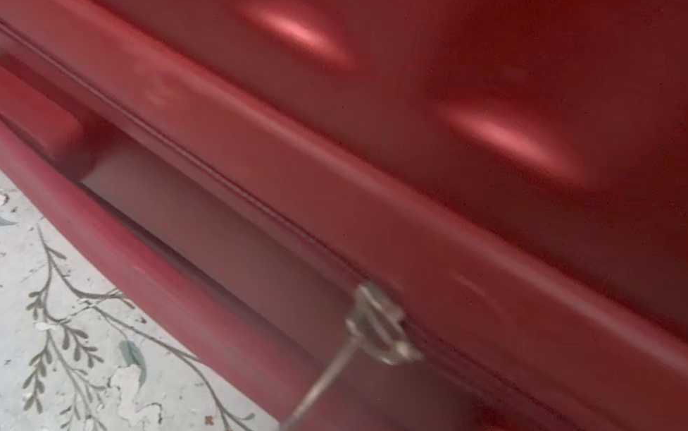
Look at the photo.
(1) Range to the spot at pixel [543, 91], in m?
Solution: 0.051 m.
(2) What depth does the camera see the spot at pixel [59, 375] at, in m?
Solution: 0.172 m, roughly.
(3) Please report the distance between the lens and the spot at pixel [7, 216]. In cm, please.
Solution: It's 20.1 cm away.
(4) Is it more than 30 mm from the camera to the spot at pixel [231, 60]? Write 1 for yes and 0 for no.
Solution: 1
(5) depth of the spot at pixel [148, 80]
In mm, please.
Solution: Approximately 67 mm.
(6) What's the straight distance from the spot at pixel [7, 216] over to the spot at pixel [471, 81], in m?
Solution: Roughly 0.231 m in a straight line.
